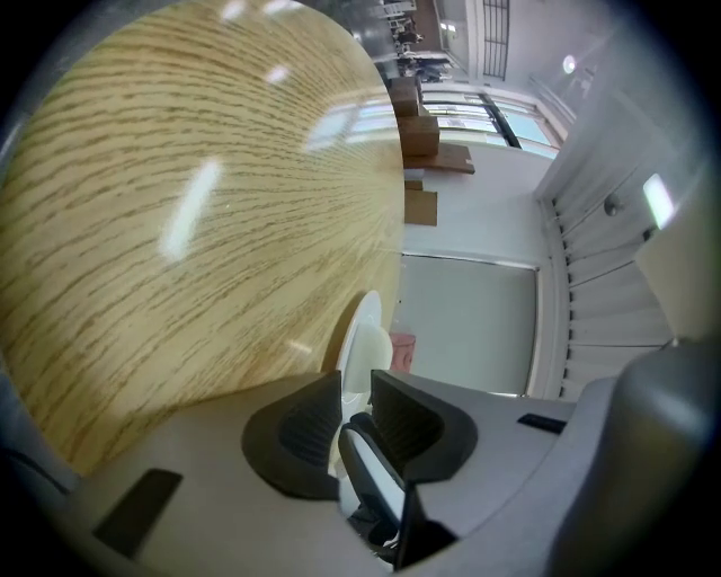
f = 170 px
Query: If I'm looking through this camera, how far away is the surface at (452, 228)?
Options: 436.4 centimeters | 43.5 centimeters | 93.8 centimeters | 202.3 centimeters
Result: 202.3 centimeters
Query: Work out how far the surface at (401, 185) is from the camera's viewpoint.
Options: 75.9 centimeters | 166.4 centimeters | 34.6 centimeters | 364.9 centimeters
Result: 34.6 centimeters
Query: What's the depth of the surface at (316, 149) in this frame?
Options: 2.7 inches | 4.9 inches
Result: 2.7 inches
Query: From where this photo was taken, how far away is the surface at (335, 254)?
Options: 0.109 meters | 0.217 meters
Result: 0.109 meters
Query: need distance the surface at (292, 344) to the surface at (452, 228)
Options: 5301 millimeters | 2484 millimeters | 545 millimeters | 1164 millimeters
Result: 2484 millimeters
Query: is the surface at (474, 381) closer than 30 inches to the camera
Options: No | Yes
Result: No
